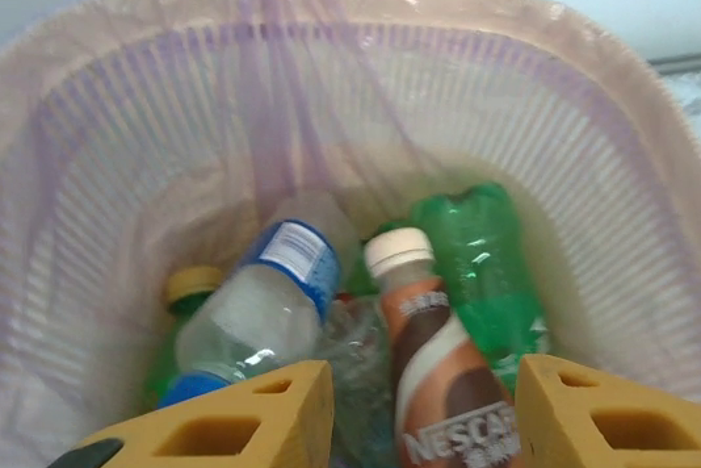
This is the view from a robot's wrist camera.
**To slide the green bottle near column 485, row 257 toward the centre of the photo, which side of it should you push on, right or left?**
right

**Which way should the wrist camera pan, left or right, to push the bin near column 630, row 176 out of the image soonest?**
left

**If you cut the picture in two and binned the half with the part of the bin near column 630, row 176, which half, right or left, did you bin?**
right

